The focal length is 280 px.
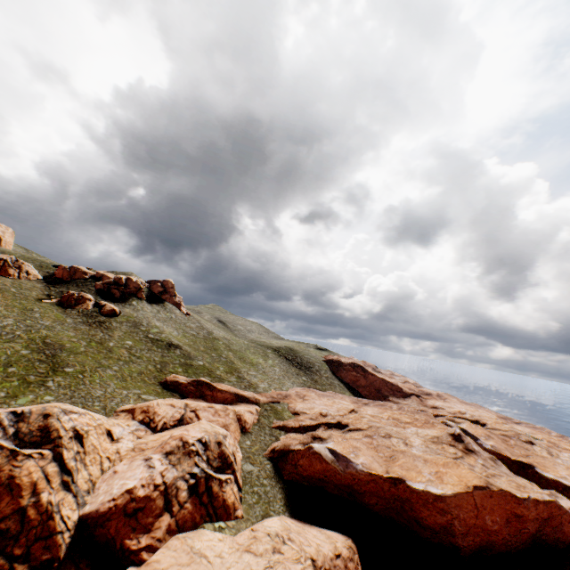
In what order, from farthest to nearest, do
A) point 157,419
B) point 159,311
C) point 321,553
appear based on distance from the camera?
point 159,311, point 157,419, point 321,553

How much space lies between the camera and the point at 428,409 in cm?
7350

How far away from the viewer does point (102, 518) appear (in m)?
22.4

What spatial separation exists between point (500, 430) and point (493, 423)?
4163 mm

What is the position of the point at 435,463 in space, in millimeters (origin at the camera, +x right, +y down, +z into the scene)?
(20741, 24534, 39156)

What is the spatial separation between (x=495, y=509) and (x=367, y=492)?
48.2 feet

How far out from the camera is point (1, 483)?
21328 millimetres

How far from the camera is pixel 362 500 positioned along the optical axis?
3647 centimetres

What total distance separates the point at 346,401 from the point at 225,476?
3881 centimetres

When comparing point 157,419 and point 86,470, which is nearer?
point 86,470

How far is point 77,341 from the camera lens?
166 ft

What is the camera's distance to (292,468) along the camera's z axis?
1506 inches

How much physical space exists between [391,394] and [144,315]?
2710 inches

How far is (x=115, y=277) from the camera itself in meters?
72.7

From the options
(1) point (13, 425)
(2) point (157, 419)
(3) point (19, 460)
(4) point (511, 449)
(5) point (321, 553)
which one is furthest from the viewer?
(4) point (511, 449)

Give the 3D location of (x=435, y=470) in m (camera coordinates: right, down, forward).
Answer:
(19.81, 24.37, 37.41)

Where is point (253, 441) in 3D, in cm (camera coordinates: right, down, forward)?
(-481, 2377, 4334)

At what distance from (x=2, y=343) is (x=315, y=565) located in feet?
166

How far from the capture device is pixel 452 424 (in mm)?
58969

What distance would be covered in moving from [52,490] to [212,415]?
21.4 metres

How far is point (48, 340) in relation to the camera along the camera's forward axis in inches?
1864

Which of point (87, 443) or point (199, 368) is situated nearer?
point (87, 443)

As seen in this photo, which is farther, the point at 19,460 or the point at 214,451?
the point at 214,451
